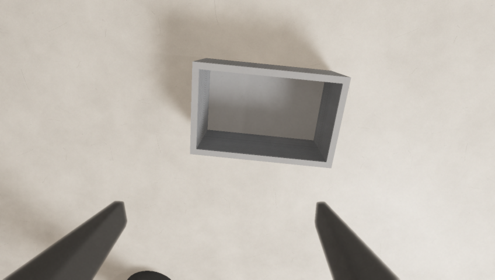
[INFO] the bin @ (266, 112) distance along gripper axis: 252 mm
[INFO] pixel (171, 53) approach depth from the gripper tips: 258 mm
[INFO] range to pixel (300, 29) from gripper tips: 272 mm
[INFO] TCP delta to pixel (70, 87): 214 mm left, 3 mm up and 261 mm forward
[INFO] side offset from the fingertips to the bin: 31 mm right
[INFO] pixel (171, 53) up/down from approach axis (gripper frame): 44 mm up
